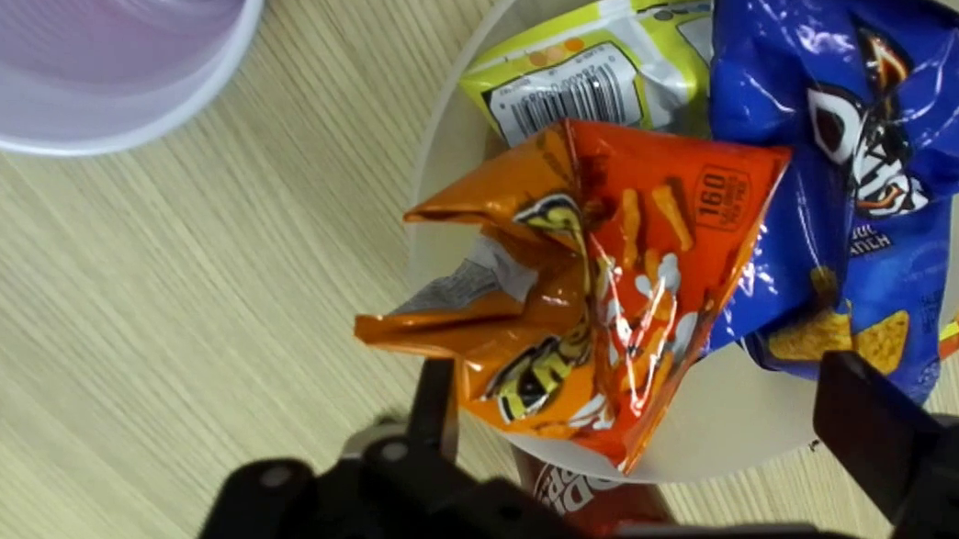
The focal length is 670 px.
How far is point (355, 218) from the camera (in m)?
0.278
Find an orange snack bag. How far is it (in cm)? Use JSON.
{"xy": [581, 300], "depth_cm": 18.5}
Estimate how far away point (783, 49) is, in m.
0.181
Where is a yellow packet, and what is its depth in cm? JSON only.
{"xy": [609, 63], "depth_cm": 19.8}
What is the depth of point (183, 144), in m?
0.256
